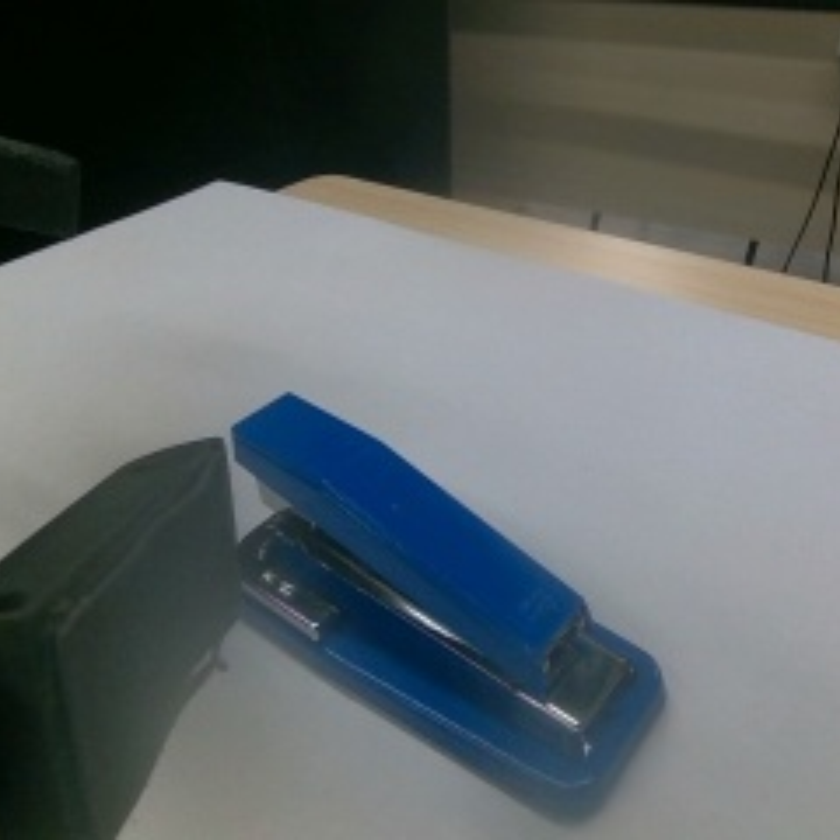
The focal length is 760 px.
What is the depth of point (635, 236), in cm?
158.8
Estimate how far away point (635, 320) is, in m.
0.375
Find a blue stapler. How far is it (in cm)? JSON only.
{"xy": [404, 600], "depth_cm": 20.5}
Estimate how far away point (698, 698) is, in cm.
20.6
